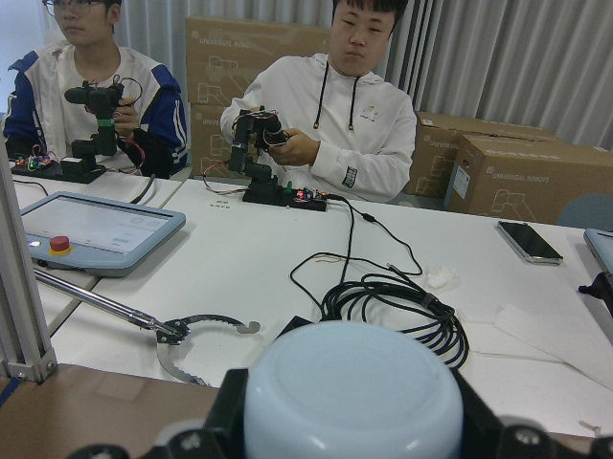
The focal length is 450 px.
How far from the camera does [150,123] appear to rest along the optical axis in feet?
4.42

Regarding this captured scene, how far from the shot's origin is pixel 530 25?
2865mm

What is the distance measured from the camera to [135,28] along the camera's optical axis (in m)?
2.97

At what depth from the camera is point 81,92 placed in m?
1.01

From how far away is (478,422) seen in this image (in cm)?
11.7

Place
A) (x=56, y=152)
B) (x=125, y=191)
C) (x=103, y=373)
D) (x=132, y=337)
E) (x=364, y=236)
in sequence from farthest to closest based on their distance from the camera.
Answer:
(x=56, y=152)
(x=125, y=191)
(x=364, y=236)
(x=132, y=337)
(x=103, y=373)

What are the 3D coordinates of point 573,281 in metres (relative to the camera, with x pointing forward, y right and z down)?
(0.870, 0.518, 0.102)

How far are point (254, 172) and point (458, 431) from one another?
0.95 meters

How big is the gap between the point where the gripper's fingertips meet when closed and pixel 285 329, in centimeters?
47.7

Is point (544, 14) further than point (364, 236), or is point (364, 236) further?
point (544, 14)

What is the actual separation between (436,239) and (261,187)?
0.41 meters

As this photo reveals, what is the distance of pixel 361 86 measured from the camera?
134.5 centimetres

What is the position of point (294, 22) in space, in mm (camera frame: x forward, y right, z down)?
(2936, -92, -1368)

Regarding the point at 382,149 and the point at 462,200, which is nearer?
the point at 382,149

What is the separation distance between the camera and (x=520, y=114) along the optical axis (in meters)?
3.12

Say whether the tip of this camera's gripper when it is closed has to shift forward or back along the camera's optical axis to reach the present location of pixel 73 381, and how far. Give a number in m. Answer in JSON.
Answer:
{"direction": "forward", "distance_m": 0.298}

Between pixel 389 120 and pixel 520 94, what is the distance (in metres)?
2.18

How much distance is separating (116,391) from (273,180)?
665 mm

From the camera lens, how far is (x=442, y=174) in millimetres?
2900

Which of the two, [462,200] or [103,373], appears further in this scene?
[462,200]

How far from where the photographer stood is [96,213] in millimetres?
858

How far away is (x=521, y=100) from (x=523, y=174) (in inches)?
35.80

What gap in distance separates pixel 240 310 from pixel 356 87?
0.88 meters

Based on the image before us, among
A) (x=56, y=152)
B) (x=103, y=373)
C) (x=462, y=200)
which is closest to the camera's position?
(x=103, y=373)

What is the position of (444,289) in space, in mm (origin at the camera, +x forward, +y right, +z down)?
(805, 246, 108)

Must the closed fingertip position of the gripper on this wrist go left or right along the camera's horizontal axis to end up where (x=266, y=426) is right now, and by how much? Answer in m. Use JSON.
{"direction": "left", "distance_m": 0.022}

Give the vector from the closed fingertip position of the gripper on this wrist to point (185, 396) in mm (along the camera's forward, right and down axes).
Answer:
(298, -139, 114)
